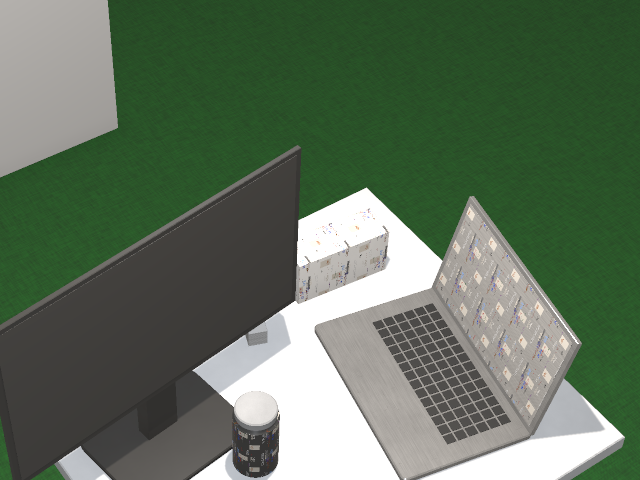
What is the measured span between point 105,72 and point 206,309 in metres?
1.695

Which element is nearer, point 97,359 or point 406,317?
point 97,359

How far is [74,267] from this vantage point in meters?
3.466

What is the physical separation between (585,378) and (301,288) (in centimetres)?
112.3

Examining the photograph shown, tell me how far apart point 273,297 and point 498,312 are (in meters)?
0.356

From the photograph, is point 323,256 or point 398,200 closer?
point 323,256

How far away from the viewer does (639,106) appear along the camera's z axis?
395.6 cm

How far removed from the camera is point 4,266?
11.352ft

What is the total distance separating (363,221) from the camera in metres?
2.426

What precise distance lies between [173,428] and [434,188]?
1.625 meters

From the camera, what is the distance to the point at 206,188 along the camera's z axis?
12.042 feet

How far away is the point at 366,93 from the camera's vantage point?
3.950 meters

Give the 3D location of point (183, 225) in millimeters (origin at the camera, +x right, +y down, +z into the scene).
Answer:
(-181, -19, 1931)

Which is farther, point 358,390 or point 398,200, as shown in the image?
point 398,200

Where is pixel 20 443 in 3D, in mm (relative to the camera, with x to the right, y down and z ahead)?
(-399, 271, 1945)

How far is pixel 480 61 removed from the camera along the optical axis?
160.01 inches

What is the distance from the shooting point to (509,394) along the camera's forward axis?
2270 millimetres
